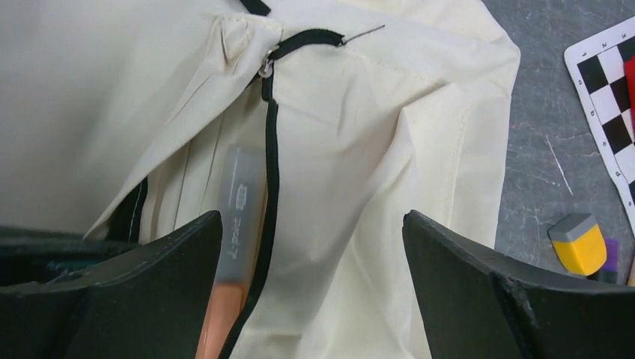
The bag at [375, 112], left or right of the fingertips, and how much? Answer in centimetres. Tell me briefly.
Maybe 3.9 centimetres right.
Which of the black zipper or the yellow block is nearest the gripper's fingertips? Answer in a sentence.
Go with the black zipper.
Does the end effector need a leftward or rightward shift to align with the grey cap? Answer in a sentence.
I'm going with left.
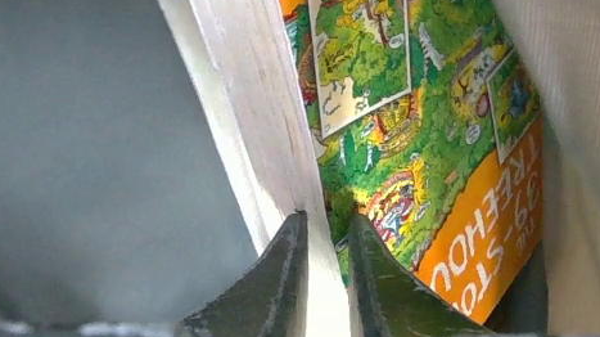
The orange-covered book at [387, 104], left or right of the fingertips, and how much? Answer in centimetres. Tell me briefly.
Maybe 1.7 centimetres right.
